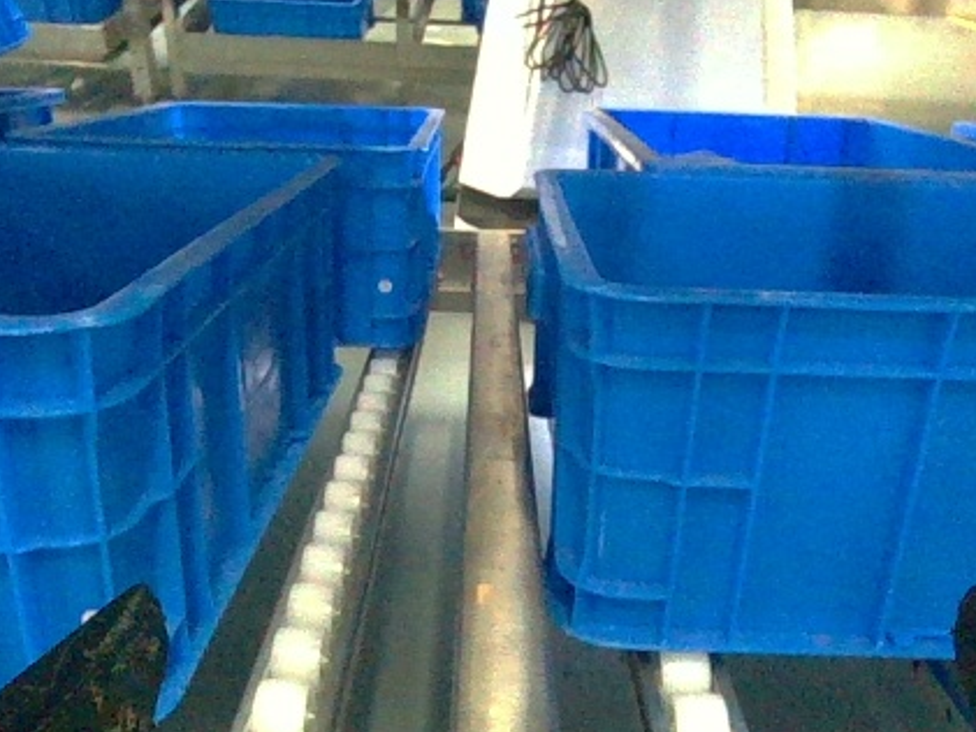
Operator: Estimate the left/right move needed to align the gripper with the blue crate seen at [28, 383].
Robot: 146 mm left.
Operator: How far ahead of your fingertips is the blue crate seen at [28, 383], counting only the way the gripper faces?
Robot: 172 mm.
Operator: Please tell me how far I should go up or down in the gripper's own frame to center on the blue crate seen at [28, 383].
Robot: 64 mm down.
